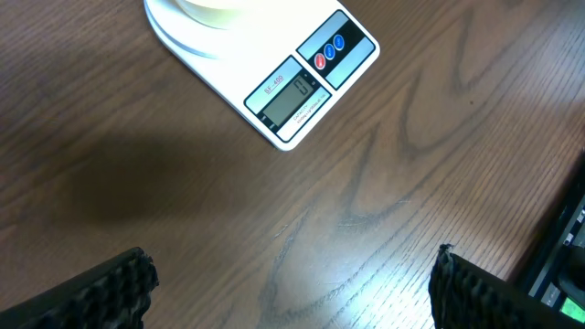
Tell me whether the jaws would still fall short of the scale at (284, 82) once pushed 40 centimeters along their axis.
No

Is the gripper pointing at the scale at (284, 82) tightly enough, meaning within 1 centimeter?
No

